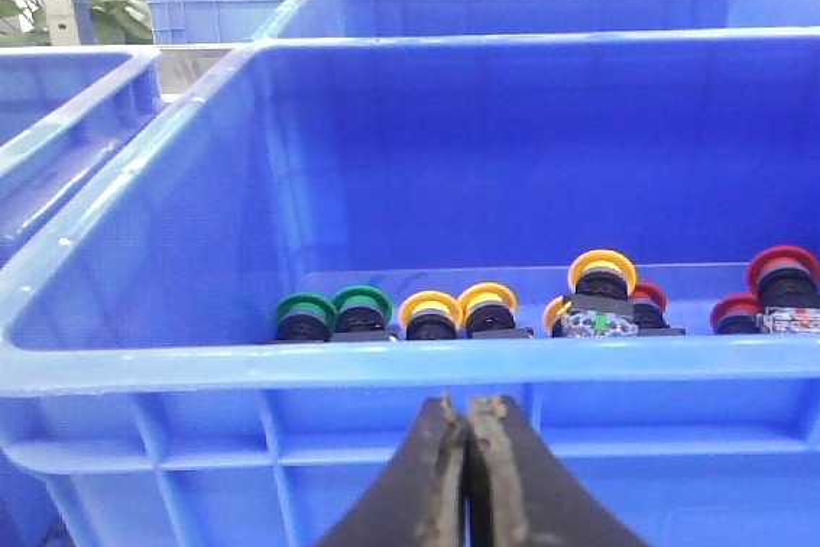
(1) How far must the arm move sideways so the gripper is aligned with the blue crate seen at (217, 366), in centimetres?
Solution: Left by 5.4 cm.
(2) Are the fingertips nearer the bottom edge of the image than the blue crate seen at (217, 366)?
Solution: Yes.
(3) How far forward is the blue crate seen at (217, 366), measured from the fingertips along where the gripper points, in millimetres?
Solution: 48 mm.
